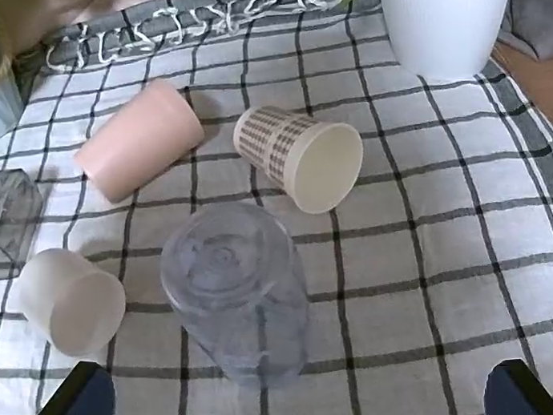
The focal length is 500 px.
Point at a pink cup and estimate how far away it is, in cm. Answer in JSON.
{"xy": [140, 151], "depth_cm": 41.4}
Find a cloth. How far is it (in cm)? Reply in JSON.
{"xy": [413, 320], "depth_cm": 33.2}
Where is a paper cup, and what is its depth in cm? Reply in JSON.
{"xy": [304, 158], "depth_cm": 35.5}
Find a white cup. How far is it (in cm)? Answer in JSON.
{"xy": [72, 304], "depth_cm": 31.3}
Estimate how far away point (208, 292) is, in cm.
22.5
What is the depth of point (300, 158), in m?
0.353
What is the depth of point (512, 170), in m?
0.399
